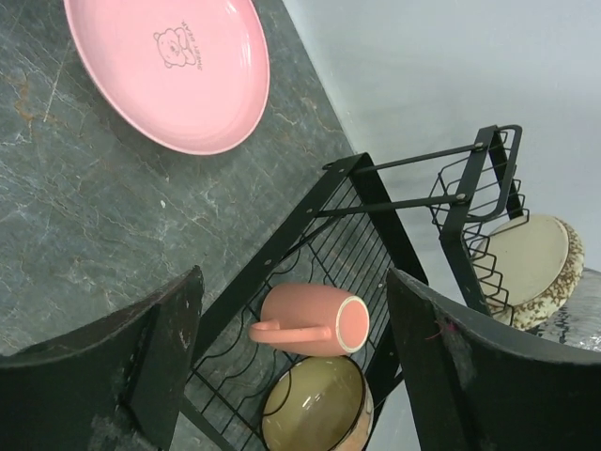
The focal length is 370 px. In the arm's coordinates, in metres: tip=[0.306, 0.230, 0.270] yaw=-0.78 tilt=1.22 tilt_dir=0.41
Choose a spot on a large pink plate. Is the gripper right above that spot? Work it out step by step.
Large pink plate: at (180, 66)
Spot straight below the gripper: (89, 290)
Error right in the image ≈ 0.033 m
Error up in the image ≈ 0.200 m
Image right, in the arm's axes = (cos(yaw), sin(yaw)) = (cos(-0.78), sin(-0.78)) = (0.711, -0.703)
Image up, in the arm's axes = (-sin(yaw), cos(yaw)) = (0.703, 0.711)
Move = error right · image right + error up · image up = 0.033 · (0.711, -0.703) + 0.200 · (0.703, 0.711) = (0.164, 0.119) m
Goal = tip + move = (0.306, 0.230) + (0.164, 0.119) = (0.470, 0.349) m
Length of the move = √(0.164² + 0.119²) = 0.203 m
Lined up (within 0.02 m)? 0.203 ≥ 0.02, so no
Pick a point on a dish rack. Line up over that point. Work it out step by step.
Dish rack: at (343, 235)
Spot straight below the gripper: (89, 290)
Error right in the image ≈ 0.363 m
Error up in the image ≈ 0.091 m
Image right, in the arm's axes = (cos(yaw), sin(yaw)) = (cos(-0.78), sin(-0.78)) = (0.711, -0.703)
Image up, in the arm's axes = (-sin(yaw), cos(yaw)) = (0.703, 0.711)
Move = error right · image right + error up · image up = 0.363 · (0.711, -0.703) + 0.091 · (0.703, 0.711) = (0.322, -0.190) m
Goal = tip + move = (0.306, 0.230) + (0.322, -0.190) = (0.628, 0.040) m
Length of the move = √(0.322² + (-0.190)²) = 0.374 m
Lined up already (within 0.02 m)? 0.374 ≥ 0.02, so no
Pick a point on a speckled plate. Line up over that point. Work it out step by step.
Speckled plate: at (539, 253)
Spot straight below the gripper: (89, 290)
Error right in the image ≈ 0.354 m
Error up in the image ≈ 0.037 m
Image right, in the arm's axes = (cos(yaw), sin(yaw)) = (cos(-0.78), sin(-0.78)) = (0.711, -0.703)
Image up, in the arm's axes = (-sin(yaw), cos(yaw)) = (0.703, 0.711)
Move = error right · image right + error up · image up = 0.354 · (0.711, -0.703) + 0.037 · (0.703, 0.711) = (0.278, -0.223) m
Goal = tip + move = (0.306, 0.230) + (0.278, -0.223) = (0.584, 0.007) m
Length of the move = √(0.278² + (-0.223)²) = 0.356 m
Lined up already (within 0.02 m)? 0.356 ≥ 0.02, so no
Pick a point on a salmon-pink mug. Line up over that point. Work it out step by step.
Salmon-pink mug: at (307, 318)
Spot straight below the gripper: (89, 290)
Error right in the image ≈ 0.180 m
Error up in the image ≈ -0.029 m
Image right, in the arm's axes = (cos(yaw), sin(yaw)) = (cos(-0.78), sin(-0.78)) = (0.711, -0.703)
Image up, in the arm's axes = (-sin(yaw), cos(yaw)) = (0.703, 0.711)
Move = error right · image right + error up · image up = 0.180 · (0.711, -0.703) + (-0.029) · (0.703, 0.711) = (0.108, -0.147) m
Goal = tip + move = (0.306, 0.230) + (0.108, -0.147) = (0.414, 0.083) m
Length of the move = √(0.108² + (-0.147)²) = 0.182 m
Lined up already (within 0.02 m)? 0.182 ≥ 0.02, so no
